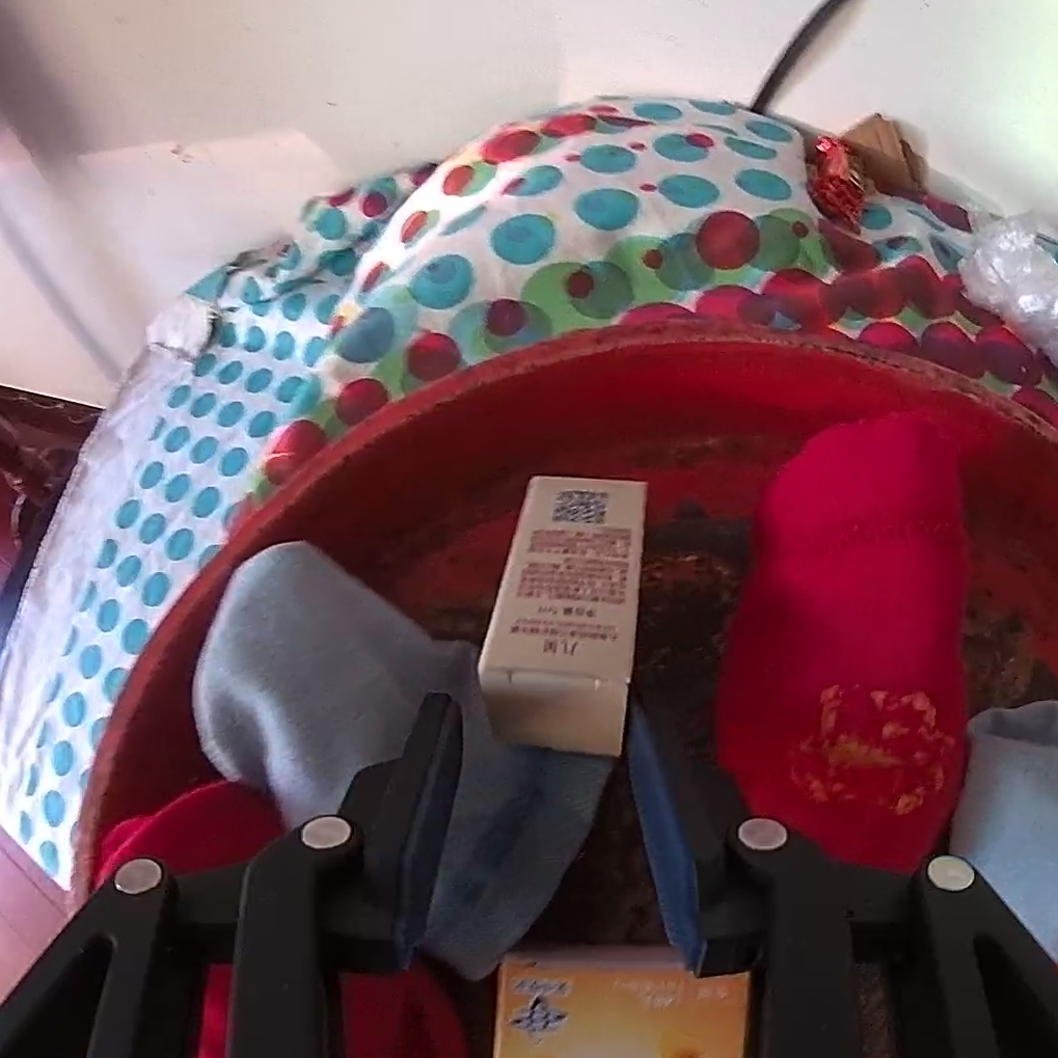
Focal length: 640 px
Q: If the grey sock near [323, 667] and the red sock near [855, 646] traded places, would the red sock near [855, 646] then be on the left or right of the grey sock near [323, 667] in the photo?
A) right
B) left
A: B
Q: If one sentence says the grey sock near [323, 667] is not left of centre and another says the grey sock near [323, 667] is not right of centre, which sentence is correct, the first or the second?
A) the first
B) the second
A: B
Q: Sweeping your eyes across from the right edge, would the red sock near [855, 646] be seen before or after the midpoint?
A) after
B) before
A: B
